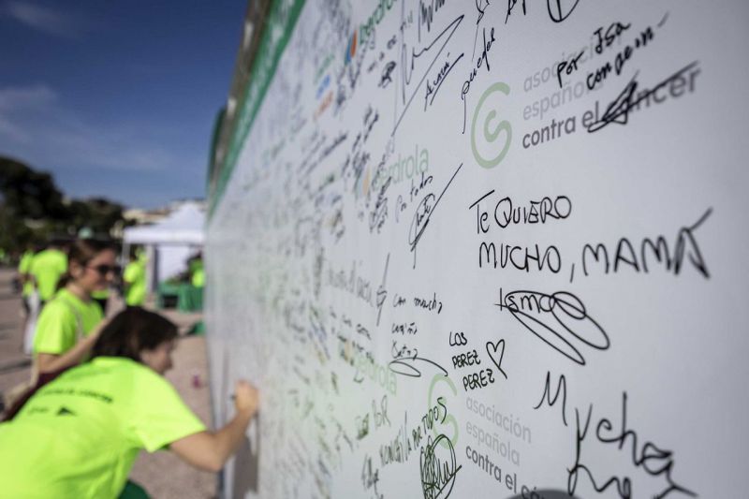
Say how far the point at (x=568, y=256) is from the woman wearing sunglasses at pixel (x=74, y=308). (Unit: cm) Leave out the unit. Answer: 341.5
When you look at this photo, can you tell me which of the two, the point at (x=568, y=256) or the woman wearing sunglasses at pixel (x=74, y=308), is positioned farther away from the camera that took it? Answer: woman wearing sunglasses at pixel (x=74, y=308)
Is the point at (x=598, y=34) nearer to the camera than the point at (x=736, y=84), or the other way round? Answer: point at (x=736, y=84)
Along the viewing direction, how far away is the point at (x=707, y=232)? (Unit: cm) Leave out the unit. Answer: 69.8
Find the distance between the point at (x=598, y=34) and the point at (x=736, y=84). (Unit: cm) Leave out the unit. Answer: 17.9
